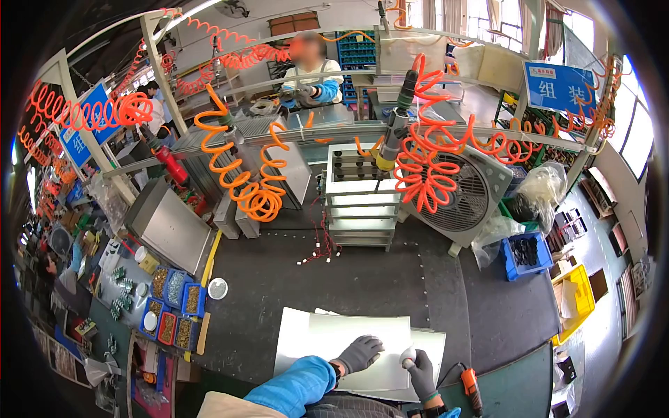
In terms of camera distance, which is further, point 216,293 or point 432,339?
point 216,293

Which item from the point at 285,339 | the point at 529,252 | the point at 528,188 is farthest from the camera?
the point at 529,252

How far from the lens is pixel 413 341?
0.551 m

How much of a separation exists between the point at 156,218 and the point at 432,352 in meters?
1.139

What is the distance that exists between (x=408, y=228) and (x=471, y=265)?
334 millimetres

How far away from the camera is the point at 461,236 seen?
29.30 inches

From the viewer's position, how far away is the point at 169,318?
0.634 m

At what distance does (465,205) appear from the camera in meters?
0.678

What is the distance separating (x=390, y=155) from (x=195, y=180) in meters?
1.035

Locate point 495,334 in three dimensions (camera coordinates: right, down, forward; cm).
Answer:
(62.0, 48.6, 53.8)

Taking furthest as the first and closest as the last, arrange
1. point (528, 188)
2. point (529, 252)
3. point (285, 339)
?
point (529, 252)
point (528, 188)
point (285, 339)

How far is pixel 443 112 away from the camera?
153.5 centimetres

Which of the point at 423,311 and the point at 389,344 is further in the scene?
the point at 423,311

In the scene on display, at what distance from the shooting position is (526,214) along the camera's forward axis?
0.640 m

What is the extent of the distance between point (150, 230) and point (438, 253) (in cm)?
121.1

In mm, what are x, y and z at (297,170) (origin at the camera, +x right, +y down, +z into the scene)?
(-181, -183, 1032)

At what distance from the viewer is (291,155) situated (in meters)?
1.014

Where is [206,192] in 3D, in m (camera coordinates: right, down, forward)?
(-0.697, -0.085, 1.016)

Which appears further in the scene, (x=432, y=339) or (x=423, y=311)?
(x=423, y=311)

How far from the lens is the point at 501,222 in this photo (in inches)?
27.23

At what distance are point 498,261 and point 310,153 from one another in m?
1.184

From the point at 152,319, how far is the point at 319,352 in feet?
2.585

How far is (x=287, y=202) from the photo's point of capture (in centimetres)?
102.3
